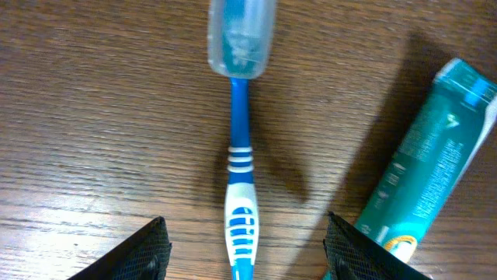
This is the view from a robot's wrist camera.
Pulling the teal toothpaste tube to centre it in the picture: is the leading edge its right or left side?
left
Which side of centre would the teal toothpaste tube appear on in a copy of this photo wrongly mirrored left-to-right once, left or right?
left
